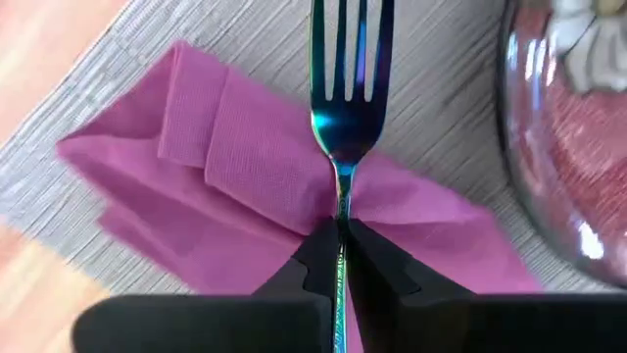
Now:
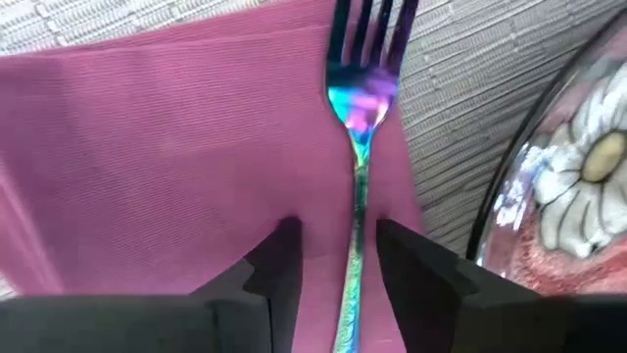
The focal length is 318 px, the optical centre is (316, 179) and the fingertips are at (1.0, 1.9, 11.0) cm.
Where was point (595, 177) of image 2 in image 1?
[613, 7]
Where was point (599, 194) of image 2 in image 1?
[621, 24]
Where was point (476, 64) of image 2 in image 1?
out of view
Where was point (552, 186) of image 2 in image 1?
[567, 33]
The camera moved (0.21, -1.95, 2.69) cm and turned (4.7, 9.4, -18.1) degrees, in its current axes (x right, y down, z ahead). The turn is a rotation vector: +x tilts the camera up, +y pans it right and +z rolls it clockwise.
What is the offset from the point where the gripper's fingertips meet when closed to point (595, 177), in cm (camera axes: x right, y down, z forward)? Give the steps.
Same point in image 1: (613, 7)
Lens distortion: small
Corrected for the turn = (613, 7) rotated by (-4.7, -9.4, 18.1) degrees = (550, 135)
Disparity in x = 550 − 595 = -45 px
Pixels from centre = 550 − 316 = 234 px
Depth = (focal length × move right − pixels from centre × move ahead) / disparity = (318 × 0.21 − 234 × 2.69) / (-45) = (66.78 − 629.46) / (-45) = -562.68 / (-45) = 12.5 cm
Right of the camera = (x − centre x) × depth / focal length = (595 − 316) × 12.5 / 318 = 11.0 cm
Down from the camera = (y − centre y) × depth / focal length = (177 − 179) × 12.5 / 318 = -0.1 cm
Offset = (right, down, depth) − fingertips = (11.0, -0.1, 12.5) − (1.0, 1.9, 11.0) = (10.0, -2.0, 1.5) cm
Between the fingers? no
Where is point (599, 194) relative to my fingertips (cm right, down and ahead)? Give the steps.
Same point in image 1: (621, 24)
Lens distortion: small
Corrected for the turn = (621, 24) rotated by (-4.7, -9.4, 18.1) degrees = (552, 151)
Disparity in x = 552 − 599 = -47 px
Pixels from centre = 552 − 316 = 236 px
Depth = (focal length × move right − pixels from centre × move ahead) / disparity = (318 × 0.21 − 236 × 2.69) / (-47) = (66.78 − 634.84) / (-47) = -568.06 / (-47) = 12.1 cm
Right of the camera = (x − centre x) × depth / focal length = (599 − 316) × 12.1 / 318 = 10.8 cm
Down from the camera = (y − centre y) × depth / focal length = (194 − 179) × 12.1 / 318 = 0.6 cm
Offset = (right, down, depth) − fingertips = (10.8, 0.6, 12.1) − (1.0, 1.9, 11.0) = (9.8, -1.3, 1.1) cm
Between the fingers? no
